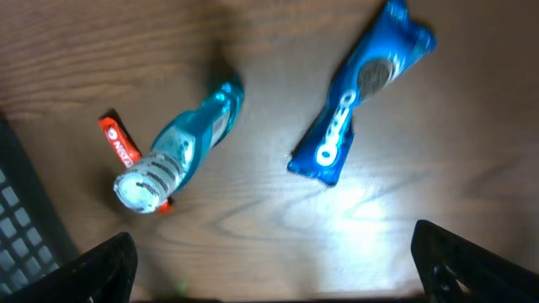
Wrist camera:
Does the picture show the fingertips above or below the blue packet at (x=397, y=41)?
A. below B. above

A. below

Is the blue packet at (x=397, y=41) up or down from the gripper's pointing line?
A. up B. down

A. up

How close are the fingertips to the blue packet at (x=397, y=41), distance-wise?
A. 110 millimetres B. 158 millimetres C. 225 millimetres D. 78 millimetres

C. 225 millimetres

